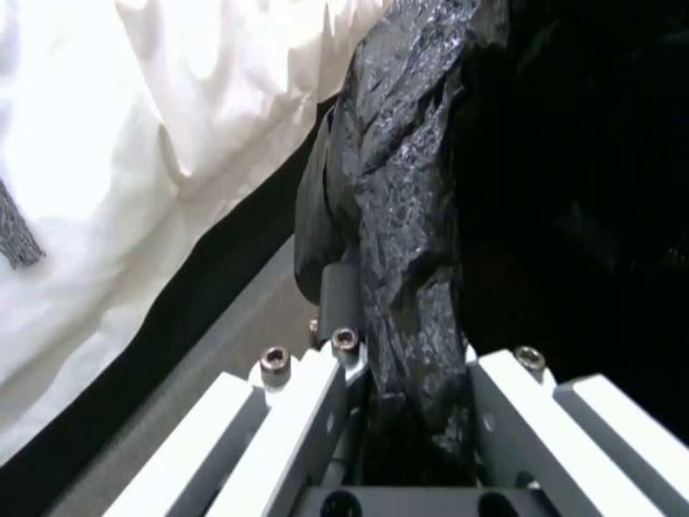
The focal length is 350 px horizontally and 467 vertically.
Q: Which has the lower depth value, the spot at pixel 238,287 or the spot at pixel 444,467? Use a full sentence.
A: Of the spot at pixel 238,287 and the spot at pixel 444,467, the shallower in depth is the spot at pixel 444,467.
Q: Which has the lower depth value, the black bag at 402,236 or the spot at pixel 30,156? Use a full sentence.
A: Of the black bag at 402,236 and the spot at pixel 30,156, the shallower in depth is the black bag at 402,236.
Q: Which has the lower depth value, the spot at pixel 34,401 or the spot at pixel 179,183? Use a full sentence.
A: Of the spot at pixel 34,401 and the spot at pixel 179,183, the shallower in depth is the spot at pixel 34,401.
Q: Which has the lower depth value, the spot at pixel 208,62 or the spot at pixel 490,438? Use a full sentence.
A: Of the spot at pixel 208,62 and the spot at pixel 490,438, the shallower in depth is the spot at pixel 490,438.
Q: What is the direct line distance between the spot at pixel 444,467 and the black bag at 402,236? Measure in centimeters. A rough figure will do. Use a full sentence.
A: The actual distance between the spot at pixel 444,467 and the black bag at 402,236 is close to 5 cm.
